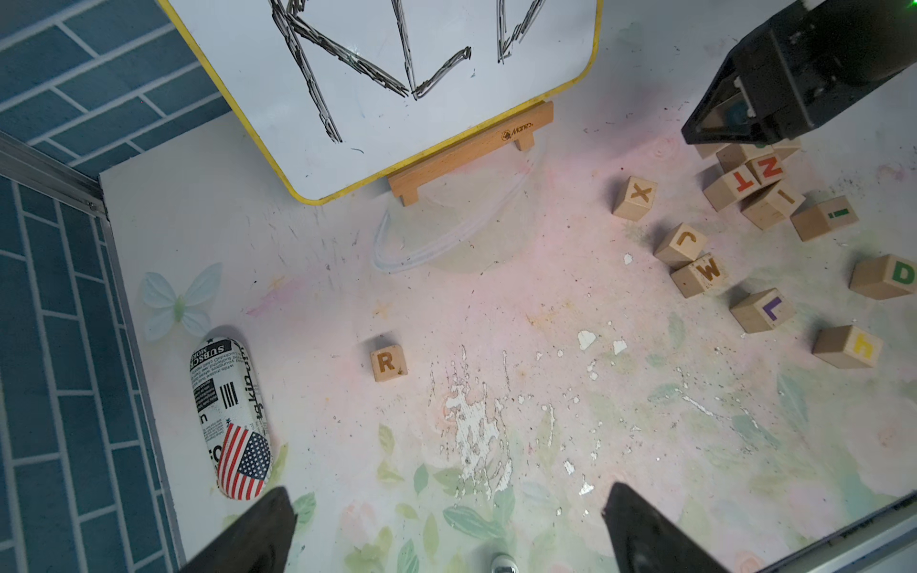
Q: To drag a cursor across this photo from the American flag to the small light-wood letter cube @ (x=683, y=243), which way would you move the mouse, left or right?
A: right
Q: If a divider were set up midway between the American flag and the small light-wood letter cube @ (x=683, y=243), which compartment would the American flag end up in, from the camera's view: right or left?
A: left
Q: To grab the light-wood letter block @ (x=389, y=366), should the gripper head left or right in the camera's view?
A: left
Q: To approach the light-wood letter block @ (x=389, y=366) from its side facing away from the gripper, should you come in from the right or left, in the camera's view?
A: left
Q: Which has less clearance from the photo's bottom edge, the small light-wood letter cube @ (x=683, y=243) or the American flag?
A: the American flag
